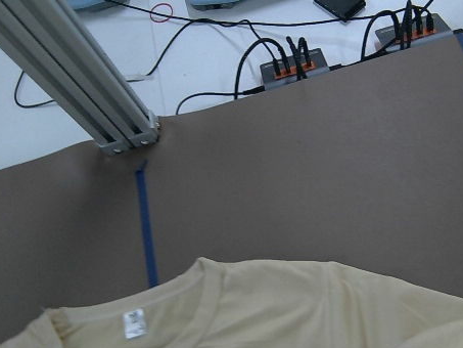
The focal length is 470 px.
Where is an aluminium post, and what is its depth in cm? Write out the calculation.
Position in the image: (65, 58)
Endpoints: (19, 65), (79, 19)
Span in the image = √((79 - 19)² + (65 - 19)²) = 76 px
Actual span ≈ 6.8 cm
Depth = focal length · actual span / span in the image = 470 · 6.8 / 76 = 42.1 cm
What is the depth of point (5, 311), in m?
0.498
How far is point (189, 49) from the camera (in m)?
0.747
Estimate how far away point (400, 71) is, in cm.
54.4
